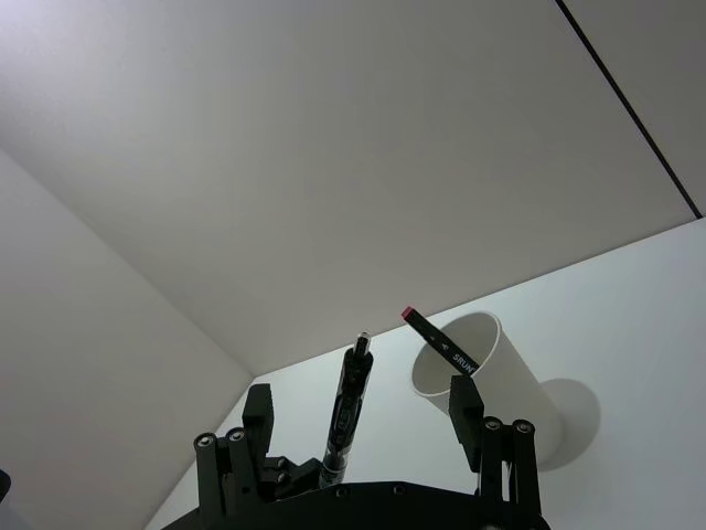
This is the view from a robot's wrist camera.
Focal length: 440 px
Point (x=119, y=341) is it farther from camera than point (x=501, y=83)? (Y/N)
Answer:
Y.
Judging from the image, how far is point (x=119, y=341) from point (x=648, y=44)? (Unit: mm) Reply in plain English.
Answer:
947 millimeters
For my depth test, please say which of point (x=585, y=235) and point (x=25, y=138) is the farther object. Reply in plain English.
Answer:
Point (x=25, y=138) is farther.
Say how far point (x=25, y=138) is from point (x=645, y=375). (Unit: mm) Reply in plain English.
Answer:
Just about 1053 millimeters.
Find the distance between point (x=243, y=356) and the camera. (Unit: mm) Reply in plain English.
Answer:
I'd estimate 1027 millimeters.
